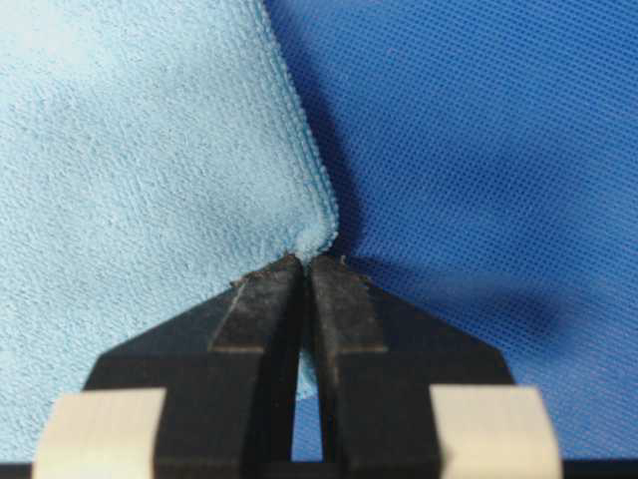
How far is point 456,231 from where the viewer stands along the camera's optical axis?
13.0 centimetres

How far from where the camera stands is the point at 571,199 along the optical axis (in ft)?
0.415

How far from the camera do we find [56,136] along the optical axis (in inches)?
5.93

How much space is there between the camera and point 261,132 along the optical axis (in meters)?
0.147

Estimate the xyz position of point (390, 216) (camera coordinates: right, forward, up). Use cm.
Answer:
(1.5, 13.1, 0.7)

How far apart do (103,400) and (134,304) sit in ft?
0.288

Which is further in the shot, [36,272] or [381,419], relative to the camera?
[36,272]

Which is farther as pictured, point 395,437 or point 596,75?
point 596,75

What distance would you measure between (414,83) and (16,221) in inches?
3.84

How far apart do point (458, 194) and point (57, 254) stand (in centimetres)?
9.4

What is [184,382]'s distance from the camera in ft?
0.236

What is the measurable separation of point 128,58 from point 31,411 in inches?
3.43

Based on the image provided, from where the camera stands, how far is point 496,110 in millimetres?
126

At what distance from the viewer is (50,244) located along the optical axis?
154 mm

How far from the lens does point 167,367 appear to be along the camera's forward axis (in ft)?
0.243

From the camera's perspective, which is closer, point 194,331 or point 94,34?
point 194,331

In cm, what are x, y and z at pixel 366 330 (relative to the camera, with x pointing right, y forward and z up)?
(0.7, 8.9, -1.1)

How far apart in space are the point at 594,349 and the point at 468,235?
0.034m

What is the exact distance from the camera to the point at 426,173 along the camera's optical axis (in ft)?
0.424

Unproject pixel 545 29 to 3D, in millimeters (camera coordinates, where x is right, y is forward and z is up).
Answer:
(44, 124, 42)

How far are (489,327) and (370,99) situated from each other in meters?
0.054
